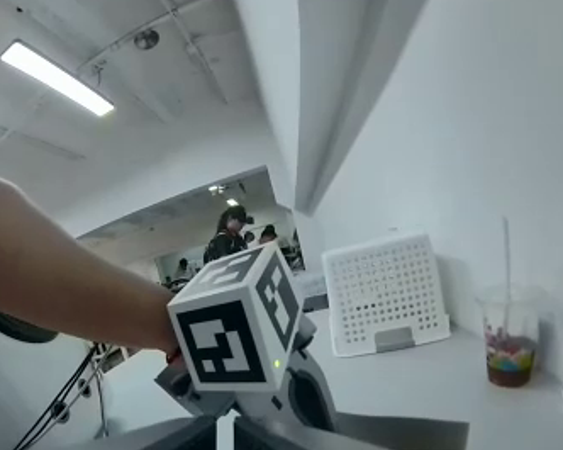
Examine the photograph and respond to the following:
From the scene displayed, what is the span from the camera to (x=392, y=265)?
516 millimetres

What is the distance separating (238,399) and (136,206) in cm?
392.2

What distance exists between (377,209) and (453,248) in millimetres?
454

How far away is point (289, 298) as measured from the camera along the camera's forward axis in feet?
0.57

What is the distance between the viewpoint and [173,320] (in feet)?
0.48

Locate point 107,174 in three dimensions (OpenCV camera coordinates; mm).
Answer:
(-2609, -930, 3468)

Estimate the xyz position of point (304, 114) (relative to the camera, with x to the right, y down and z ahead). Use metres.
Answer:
(0.096, -0.427, 1.023)

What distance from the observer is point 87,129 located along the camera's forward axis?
10.155 feet

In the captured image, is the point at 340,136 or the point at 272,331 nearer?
the point at 272,331

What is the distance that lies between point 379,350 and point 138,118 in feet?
13.70

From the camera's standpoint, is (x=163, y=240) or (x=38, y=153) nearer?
(x=38, y=153)

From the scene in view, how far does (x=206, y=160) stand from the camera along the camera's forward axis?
11.729 feet

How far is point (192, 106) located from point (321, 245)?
2.74 m

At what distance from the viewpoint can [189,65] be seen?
287.9cm

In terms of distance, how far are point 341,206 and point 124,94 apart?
9.964 ft

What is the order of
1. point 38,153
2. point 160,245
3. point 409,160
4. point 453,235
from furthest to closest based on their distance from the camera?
point 160,245 → point 38,153 → point 409,160 → point 453,235

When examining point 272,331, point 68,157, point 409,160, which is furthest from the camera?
point 68,157

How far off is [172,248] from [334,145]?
404.6 cm

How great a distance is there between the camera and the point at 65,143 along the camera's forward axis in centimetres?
304.7

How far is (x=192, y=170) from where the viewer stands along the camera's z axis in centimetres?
354.8

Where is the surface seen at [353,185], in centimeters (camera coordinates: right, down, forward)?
(32.2, -17.8, 119.8)

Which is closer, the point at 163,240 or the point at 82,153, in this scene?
the point at 82,153

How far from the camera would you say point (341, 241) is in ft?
5.92
